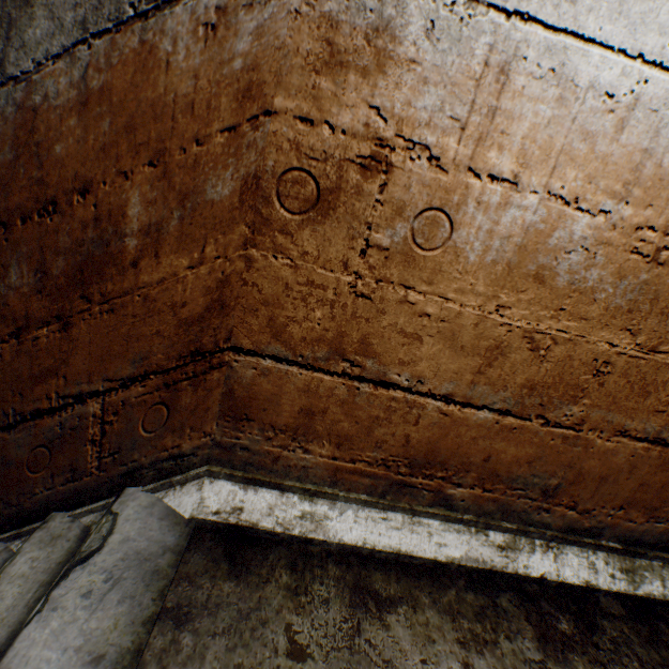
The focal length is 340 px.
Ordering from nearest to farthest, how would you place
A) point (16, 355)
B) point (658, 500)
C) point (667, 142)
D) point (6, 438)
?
1. point (667, 142)
2. point (16, 355)
3. point (6, 438)
4. point (658, 500)

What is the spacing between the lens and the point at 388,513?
49.2 inches

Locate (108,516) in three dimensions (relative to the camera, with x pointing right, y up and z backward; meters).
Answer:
(-0.72, -0.58, -1.09)

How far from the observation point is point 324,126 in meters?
0.85

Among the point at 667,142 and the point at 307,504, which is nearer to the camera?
the point at 667,142

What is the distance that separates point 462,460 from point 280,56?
131 centimetres

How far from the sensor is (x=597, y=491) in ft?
4.19

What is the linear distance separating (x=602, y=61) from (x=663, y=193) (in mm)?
381

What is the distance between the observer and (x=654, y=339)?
42.3 inches

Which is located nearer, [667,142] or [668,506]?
[667,142]

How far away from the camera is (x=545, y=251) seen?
970mm

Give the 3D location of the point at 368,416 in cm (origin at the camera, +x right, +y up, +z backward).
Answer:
(11, -27, -114)

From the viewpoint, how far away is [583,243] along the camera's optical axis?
966mm

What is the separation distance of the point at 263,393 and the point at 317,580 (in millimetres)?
616

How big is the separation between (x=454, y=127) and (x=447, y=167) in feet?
0.30

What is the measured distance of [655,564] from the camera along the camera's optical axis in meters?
1.38

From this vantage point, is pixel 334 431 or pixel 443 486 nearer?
pixel 334 431

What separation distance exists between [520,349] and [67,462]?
5.07 feet

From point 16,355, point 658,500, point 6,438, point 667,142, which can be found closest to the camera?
point 667,142

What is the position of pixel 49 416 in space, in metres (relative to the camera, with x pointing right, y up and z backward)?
(-0.92, -0.27, -1.10)

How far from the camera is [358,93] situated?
2.72ft

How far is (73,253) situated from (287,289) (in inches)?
23.3

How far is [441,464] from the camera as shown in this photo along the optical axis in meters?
1.21
